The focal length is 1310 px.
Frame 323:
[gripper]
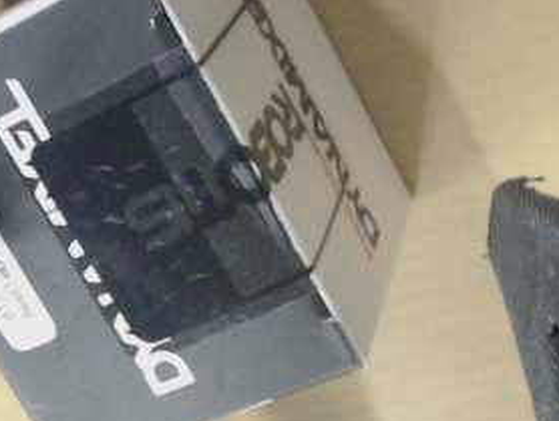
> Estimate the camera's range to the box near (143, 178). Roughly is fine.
About 15 cm from the camera.
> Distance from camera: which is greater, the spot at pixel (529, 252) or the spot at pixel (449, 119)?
The spot at pixel (449, 119) is farther.
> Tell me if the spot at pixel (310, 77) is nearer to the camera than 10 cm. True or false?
false
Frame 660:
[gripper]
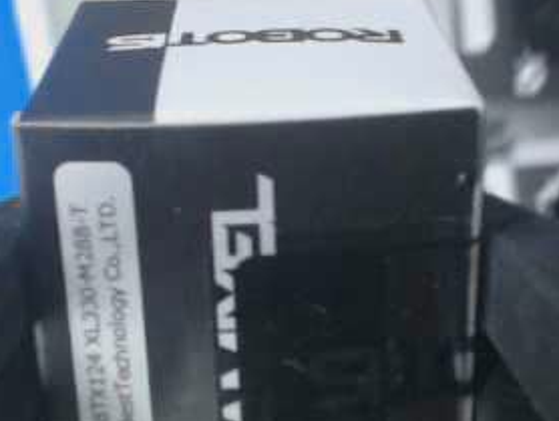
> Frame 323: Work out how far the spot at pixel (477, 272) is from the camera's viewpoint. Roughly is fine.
The spot at pixel (477, 272) sits about 21 cm away.
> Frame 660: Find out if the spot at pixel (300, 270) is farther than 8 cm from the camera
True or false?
true
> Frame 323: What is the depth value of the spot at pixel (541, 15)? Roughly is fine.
Depth: 19 cm.
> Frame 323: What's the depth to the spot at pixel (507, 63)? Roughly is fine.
19 cm or so.
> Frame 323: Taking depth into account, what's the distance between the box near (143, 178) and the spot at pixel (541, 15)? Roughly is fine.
Roughly 7 cm.
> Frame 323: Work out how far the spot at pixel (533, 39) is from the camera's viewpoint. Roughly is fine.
Estimated at 19 cm.
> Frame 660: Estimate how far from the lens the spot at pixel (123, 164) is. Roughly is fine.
12 cm, roughly.
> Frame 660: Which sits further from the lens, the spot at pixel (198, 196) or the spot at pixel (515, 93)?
The spot at pixel (515, 93) is the more distant one.
